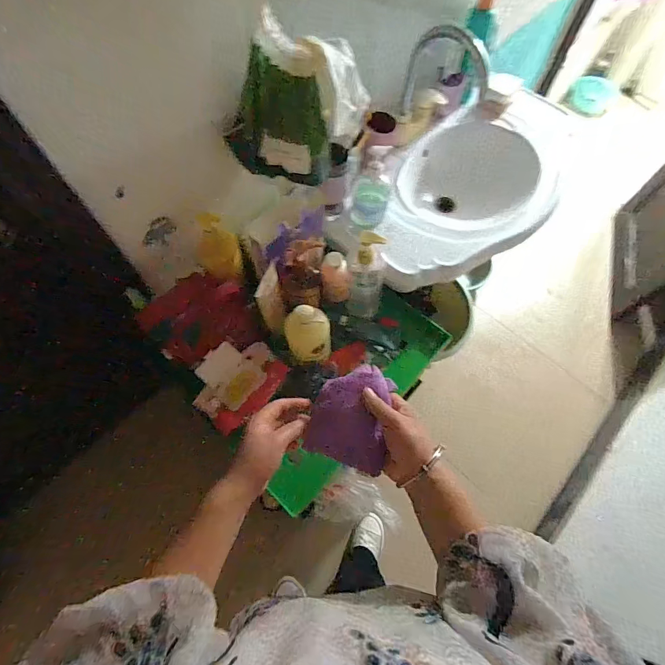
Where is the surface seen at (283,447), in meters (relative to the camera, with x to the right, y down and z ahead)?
(-0.058, 0.137, 0.456)

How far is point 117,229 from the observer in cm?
63.4

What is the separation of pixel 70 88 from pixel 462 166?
3.059 ft

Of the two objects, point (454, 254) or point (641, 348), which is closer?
point (454, 254)

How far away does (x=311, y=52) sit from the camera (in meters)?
0.564

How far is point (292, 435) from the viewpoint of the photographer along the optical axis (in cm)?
46.9

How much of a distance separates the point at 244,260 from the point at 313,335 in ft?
0.678

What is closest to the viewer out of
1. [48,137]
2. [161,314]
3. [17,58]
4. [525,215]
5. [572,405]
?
[17,58]

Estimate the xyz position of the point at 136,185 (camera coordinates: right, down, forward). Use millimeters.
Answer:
(-325, -244, 637)

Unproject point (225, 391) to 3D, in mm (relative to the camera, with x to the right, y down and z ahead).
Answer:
(-214, 117, 764)

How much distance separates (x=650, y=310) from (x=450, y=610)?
165.5 centimetres

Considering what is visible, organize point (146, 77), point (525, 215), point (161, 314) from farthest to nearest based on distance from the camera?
point (525, 215) > point (161, 314) > point (146, 77)

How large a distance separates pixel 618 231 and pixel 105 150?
6.511 ft

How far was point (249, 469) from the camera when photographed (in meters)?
0.433

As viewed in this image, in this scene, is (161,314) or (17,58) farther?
(161,314)

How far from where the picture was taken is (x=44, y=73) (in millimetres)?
476

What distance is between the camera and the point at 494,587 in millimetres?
343

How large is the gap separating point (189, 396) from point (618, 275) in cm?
180.1

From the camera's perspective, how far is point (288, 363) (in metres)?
0.768

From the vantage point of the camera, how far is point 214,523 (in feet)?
1.313

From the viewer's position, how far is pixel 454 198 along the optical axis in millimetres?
1120

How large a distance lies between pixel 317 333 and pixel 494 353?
1153 mm

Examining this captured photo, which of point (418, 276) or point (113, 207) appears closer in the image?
point (113, 207)
